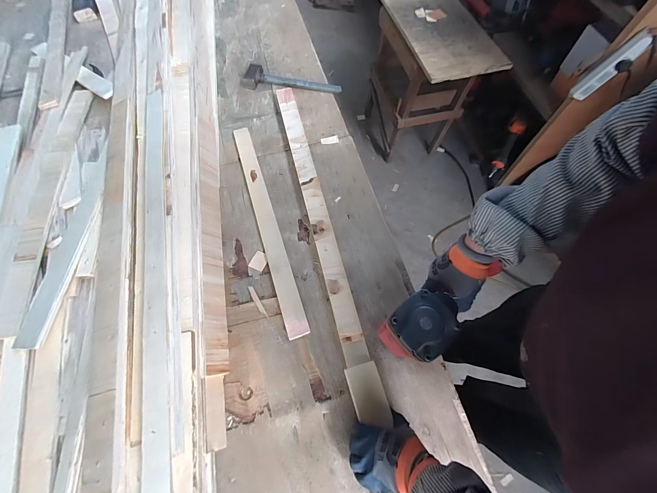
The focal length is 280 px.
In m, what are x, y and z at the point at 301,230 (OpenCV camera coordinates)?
(-0.068, -0.040, 0.699)

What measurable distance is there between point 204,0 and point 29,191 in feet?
3.118

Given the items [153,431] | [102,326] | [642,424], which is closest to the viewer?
[642,424]

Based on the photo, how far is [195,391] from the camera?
0.480m

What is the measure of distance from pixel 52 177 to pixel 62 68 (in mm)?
498

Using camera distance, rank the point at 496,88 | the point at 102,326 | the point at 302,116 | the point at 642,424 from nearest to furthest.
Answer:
1. the point at 642,424
2. the point at 102,326
3. the point at 302,116
4. the point at 496,88

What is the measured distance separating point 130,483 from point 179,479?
0.251 feet

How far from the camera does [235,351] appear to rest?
0.582 meters

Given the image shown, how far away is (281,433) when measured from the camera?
20.69 inches

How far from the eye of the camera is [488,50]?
3.434 ft

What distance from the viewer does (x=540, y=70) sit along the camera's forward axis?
1.058 metres

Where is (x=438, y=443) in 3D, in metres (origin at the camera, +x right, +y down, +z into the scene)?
(0.203, 0.364, 0.519)

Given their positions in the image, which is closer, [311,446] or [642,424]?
[642,424]

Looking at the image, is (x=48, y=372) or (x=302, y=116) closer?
(x=48, y=372)

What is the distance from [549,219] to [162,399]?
0.588 meters

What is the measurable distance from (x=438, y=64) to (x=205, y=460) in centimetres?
131.4

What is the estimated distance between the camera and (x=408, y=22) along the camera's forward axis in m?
1.130

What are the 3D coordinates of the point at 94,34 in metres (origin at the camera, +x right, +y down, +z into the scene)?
(-0.897, -0.810, 1.072)

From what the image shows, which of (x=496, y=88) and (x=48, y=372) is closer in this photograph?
(x=48, y=372)

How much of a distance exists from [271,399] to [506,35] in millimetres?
1540

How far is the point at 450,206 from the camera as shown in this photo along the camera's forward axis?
1.459m

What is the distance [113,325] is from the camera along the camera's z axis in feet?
1.610

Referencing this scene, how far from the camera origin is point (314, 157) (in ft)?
2.587
